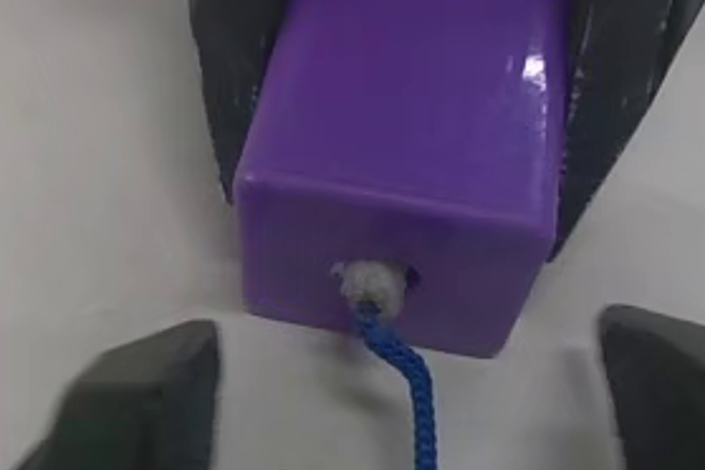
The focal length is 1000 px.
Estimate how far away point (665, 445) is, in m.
0.08
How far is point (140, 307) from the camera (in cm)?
10.9
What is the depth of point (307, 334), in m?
0.11
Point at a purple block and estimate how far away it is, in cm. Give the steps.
Pixel: (405, 142)
Endpoints: (252, 129), (556, 180)
Span in the image = √((556 − 252)² + (180 − 129)²) = 308 px
Real span ≈ 2.7 cm
Distance from the camera = focal length × real span / span in the image = 1000 × 2.7 / 308 = 8.8 cm
